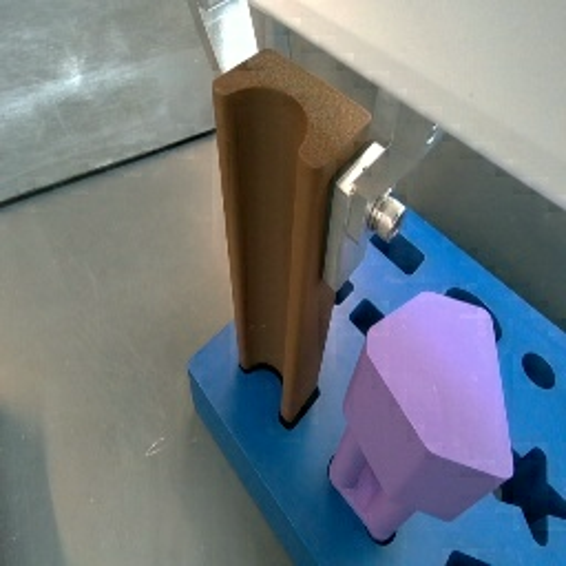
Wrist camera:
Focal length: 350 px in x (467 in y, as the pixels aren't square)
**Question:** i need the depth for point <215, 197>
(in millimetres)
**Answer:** That's 393 mm.

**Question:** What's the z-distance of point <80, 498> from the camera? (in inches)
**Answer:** Around 9.1 in.

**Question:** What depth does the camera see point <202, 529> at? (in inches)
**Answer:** It's about 9.0 in away.

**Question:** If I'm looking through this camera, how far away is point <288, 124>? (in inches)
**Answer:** I'd estimate 4.7 in.

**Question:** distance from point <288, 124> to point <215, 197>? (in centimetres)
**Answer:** The distance is about 28.6 cm.

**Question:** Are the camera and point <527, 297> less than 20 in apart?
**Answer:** yes

